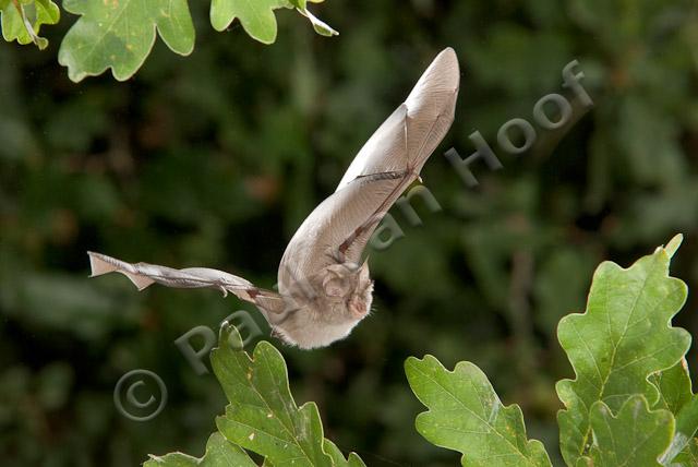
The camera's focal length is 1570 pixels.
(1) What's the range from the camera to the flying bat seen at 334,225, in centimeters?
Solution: Around 85.4 cm.
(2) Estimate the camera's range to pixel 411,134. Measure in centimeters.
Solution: Around 90.5 cm.
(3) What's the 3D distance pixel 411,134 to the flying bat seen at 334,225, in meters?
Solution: Around 0.085 m.
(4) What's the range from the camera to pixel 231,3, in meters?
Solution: Around 1.026 m.
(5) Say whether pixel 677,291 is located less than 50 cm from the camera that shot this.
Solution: No.
